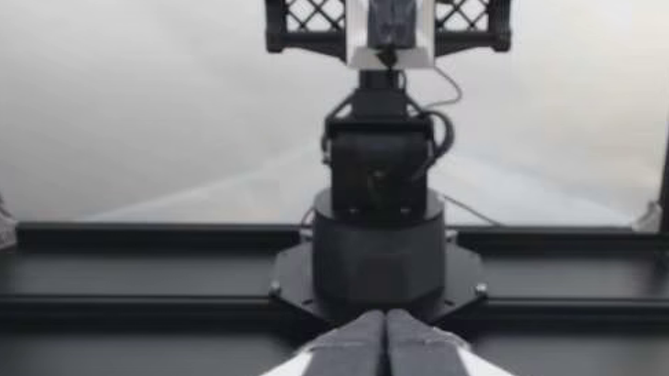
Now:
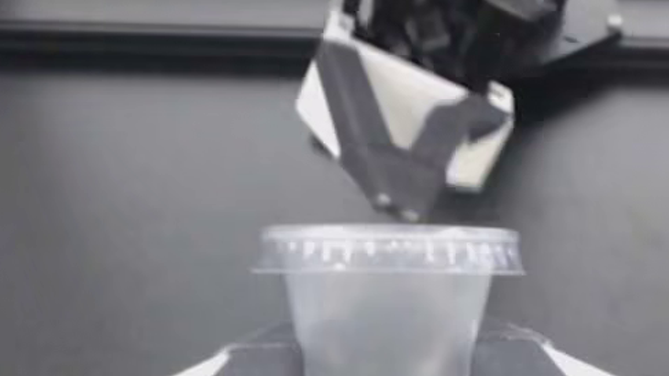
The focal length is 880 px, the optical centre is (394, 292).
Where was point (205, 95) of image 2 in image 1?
[176, 352]
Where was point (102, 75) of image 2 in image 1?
[95, 337]
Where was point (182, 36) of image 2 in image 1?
[157, 305]
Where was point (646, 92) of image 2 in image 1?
[505, 340]
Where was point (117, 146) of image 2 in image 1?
out of view
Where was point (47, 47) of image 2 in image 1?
[49, 315]
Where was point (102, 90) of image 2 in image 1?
[96, 349]
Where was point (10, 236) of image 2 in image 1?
out of view
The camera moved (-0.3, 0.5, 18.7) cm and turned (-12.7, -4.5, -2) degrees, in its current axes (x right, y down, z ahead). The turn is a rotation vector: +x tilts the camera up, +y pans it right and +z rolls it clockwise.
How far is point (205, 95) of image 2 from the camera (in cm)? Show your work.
Same point in image 1: (176, 352)
Lens distortion: small
Without the rotation = (176, 352) rotated by (12.7, 4.5, 2) degrees = (248, 150)
Parallax in y = 150 - 95 = 55 px
Pixels from centre = 150 - 292 = -142 px
Depth = (focal length * move down - pixels from centre * move ahead) / parallax = (880 * 0.5 - (-142) * 18.7) / 55 = (440 - (-2655.4)) / 55 = 3095.4 / 55 = 56.3 cm
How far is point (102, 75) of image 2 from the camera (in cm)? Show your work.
Same point in image 1: (95, 337)
Lens distortion: small
Without the rotation = (95, 337) rotated by (12.7, 4.5, 2) degrees = (169, 132)
Parallax in x = 169 - 102 = 67 px
Pixels from centre = 169 - 394 = -225 px
Depth = (focal length * move right - pixels from centre * move ahead) / parallax = (880 * (-0.3) - (-225) * 18.7) / 67 = (-264 - (-4207.5)) / 67 = 3943.5 / 67 = 58.9 cm
